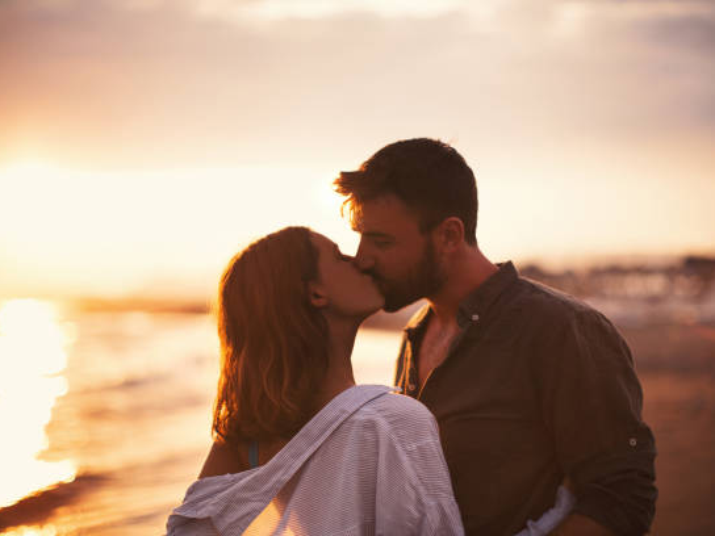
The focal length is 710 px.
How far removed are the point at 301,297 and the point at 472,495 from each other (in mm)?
1068

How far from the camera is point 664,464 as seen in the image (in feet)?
26.9

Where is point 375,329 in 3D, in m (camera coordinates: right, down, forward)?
(0.78, 2.67, 31.02)

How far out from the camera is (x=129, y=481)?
8.28m

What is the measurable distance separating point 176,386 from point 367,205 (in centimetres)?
1349

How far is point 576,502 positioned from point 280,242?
1.48m

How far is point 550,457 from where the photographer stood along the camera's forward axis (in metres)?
2.84

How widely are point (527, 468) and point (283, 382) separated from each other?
1.06 meters

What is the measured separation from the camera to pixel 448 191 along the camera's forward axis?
131 inches

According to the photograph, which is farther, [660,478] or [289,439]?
[660,478]

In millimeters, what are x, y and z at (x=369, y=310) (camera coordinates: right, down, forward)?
(52, 180, 2984)

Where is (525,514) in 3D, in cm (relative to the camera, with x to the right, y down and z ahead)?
(67, 99, 284)

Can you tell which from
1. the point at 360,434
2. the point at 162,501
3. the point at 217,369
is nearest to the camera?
the point at 360,434

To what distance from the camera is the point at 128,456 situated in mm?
9596

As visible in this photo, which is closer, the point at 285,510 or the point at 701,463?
the point at 285,510

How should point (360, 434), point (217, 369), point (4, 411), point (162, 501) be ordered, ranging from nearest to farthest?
point (360, 434) < point (162, 501) < point (4, 411) < point (217, 369)

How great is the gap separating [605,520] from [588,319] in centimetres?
74

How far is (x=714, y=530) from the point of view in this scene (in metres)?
6.03

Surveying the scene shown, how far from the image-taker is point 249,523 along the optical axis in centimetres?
221

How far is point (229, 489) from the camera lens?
7.53 ft

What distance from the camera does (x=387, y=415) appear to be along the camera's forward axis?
85.5 inches

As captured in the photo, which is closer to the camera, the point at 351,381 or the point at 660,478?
the point at 351,381

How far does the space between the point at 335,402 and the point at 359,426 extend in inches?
5.5
